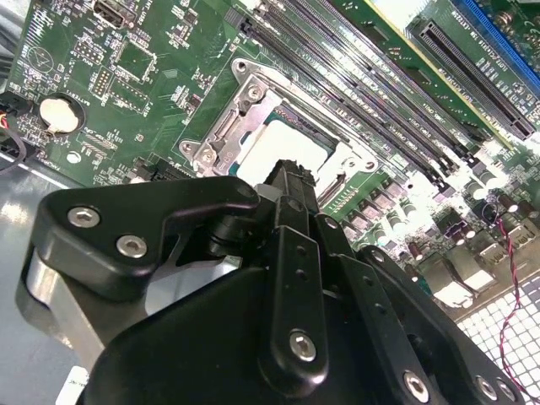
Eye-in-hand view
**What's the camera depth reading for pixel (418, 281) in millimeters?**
The camera sees pixel (418, 281) at a depth of 256 mm.

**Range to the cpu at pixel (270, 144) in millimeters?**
Seen from the camera, the cpu at pixel (270, 144) lies at a depth of 188 mm.

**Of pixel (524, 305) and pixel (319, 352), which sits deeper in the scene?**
Comparing pixel (319, 352) and pixel (524, 305), the more distant object is pixel (524, 305).

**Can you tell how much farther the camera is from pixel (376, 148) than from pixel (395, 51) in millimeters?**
Pixel (376, 148) is farther from the camera than pixel (395, 51) by 46 mm.

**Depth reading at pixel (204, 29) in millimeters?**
Along the camera's viewing axis, pixel (204, 29) is 163 mm out.

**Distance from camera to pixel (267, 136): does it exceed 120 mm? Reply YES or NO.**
YES

